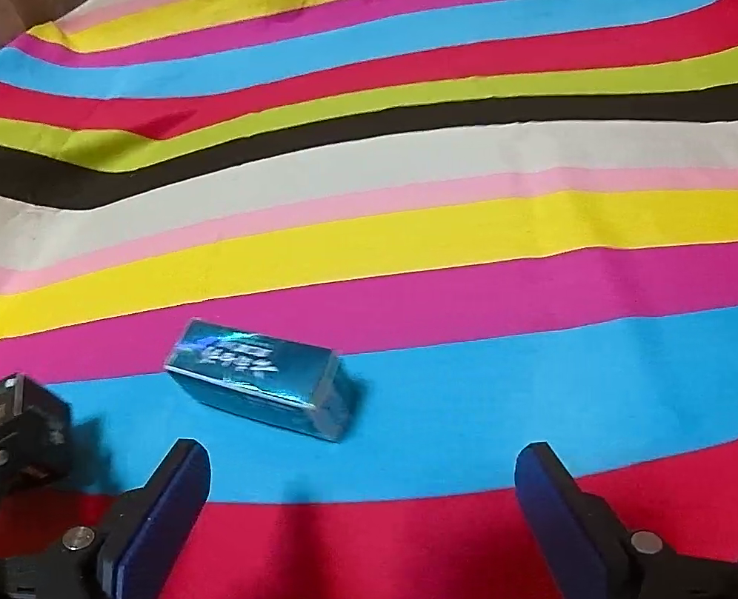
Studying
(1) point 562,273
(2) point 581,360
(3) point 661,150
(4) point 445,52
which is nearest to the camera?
(2) point 581,360

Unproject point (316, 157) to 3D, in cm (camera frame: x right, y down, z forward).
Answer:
(-3.4, -9.5, 29.3)

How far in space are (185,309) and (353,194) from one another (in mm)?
114

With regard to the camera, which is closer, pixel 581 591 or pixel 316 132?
pixel 581 591

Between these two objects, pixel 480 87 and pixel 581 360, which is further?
pixel 480 87

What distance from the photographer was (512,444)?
15.3 centimetres

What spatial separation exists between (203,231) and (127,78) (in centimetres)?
27.8

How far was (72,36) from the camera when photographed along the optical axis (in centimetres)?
40.2

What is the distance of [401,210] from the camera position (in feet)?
0.792

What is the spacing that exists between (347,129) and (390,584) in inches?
11.09

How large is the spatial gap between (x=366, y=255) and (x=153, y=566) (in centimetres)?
17.5

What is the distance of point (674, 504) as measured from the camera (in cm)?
12.4

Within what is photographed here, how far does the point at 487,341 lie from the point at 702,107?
11.49 inches

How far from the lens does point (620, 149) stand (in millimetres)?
249

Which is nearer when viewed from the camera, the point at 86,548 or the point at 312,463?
the point at 86,548

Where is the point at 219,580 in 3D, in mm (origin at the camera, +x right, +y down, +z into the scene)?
(-54, 102, 137)

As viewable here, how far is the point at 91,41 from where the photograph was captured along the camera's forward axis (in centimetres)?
40.7

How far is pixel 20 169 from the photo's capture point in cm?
29.2

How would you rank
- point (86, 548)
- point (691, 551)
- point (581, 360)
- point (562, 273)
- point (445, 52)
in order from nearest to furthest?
point (86, 548)
point (691, 551)
point (581, 360)
point (562, 273)
point (445, 52)

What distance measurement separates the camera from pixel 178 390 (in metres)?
0.194

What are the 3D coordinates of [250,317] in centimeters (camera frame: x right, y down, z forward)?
(-5.7, 0.8, 21.4)

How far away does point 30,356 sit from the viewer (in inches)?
9.06

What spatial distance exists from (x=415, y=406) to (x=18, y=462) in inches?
6.31
